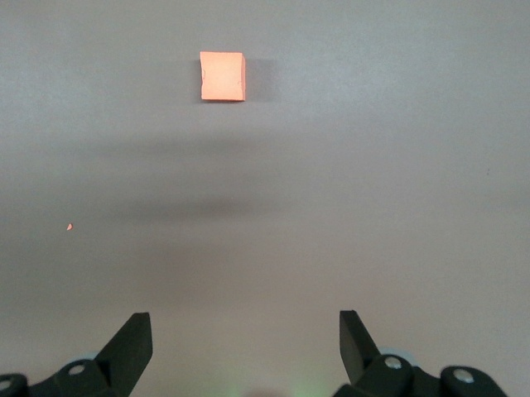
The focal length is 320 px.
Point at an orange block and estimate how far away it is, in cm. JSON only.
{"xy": [224, 75], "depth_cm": 45.4}
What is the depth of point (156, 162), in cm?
53.8
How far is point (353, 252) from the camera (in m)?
0.573
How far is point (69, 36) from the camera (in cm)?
49.0
